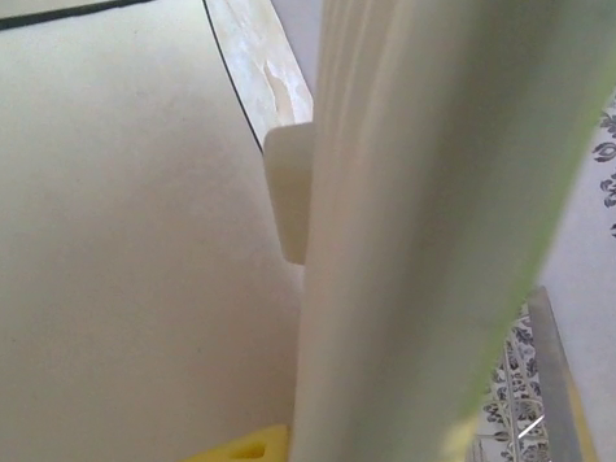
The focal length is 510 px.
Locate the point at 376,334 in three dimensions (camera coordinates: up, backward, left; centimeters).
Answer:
(-1.0, -4.7, -0.6)

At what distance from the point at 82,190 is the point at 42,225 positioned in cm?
2.1

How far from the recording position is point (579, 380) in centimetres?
42.3

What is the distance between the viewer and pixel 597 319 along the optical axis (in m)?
0.397

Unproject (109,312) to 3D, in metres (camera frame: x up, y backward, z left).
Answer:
(-0.025, -0.158, 0.062)

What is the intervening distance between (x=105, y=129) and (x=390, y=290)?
0.529 ft

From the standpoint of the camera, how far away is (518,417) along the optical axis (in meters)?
0.451

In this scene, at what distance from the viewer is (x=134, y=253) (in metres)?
0.175

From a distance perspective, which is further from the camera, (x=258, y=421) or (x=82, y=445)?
(x=258, y=421)

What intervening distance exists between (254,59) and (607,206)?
0.263 m

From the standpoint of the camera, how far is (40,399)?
0.423ft

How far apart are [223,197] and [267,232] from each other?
37 millimetres

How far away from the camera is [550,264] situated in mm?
389

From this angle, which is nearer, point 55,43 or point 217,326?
point 55,43

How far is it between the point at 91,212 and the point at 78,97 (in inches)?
1.61

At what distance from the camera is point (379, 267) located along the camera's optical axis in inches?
1.86

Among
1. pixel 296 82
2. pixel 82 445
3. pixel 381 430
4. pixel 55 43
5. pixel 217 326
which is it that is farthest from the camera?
pixel 296 82

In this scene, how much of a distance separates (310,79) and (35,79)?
0.796 feet

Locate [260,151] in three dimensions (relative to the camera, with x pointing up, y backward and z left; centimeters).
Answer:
(4.3, -28.3, 2.6)

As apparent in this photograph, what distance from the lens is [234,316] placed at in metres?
0.217

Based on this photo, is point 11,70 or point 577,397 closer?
point 11,70

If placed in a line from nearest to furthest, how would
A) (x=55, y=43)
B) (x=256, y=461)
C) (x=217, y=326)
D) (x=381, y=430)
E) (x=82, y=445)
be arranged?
1. (x=381, y=430)
2. (x=256, y=461)
3. (x=82, y=445)
4. (x=55, y=43)
5. (x=217, y=326)

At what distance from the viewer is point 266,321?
0.781 feet
